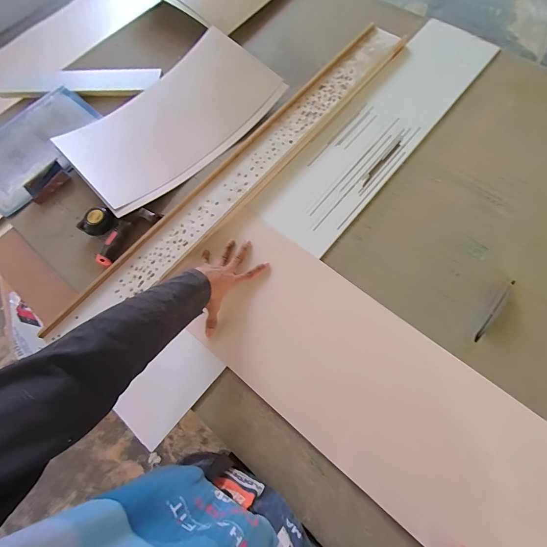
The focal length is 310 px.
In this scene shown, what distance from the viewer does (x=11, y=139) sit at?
0.811 meters

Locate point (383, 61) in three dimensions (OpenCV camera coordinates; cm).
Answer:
(29.6, -57.1, 84.2)

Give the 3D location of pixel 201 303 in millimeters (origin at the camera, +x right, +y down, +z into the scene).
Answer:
(-124, 51, 541)

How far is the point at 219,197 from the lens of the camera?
2.388 ft

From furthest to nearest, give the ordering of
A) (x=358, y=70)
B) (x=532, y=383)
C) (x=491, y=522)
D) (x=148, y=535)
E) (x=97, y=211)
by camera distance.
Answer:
(x=358, y=70) > (x=97, y=211) > (x=532, y=383) > (x=491, y=522) > (x=148, y=535)

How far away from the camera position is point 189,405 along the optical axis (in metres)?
0.575

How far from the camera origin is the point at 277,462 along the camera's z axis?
0.540 metres

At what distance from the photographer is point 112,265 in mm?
668

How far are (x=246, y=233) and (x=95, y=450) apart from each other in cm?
115.4

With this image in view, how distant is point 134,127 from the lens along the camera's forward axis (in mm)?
857

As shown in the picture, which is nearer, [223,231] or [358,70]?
[223,231]

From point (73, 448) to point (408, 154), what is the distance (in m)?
1.559

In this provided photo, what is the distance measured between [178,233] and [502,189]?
29.17 inches

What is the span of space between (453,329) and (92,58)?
1185 mm

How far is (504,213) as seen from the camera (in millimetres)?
684

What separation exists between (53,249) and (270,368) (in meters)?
0.561

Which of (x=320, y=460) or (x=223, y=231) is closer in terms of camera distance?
(x=320, y=460)

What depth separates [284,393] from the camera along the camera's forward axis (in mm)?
660

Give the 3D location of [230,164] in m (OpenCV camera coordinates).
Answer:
(-0.105, -0.262, 0.755)

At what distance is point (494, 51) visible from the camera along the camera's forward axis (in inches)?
33.24

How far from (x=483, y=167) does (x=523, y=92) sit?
25.7cm

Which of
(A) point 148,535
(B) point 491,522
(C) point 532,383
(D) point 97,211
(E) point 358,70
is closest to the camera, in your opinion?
(A) point 148,535

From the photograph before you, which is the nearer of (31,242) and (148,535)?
(148,535)
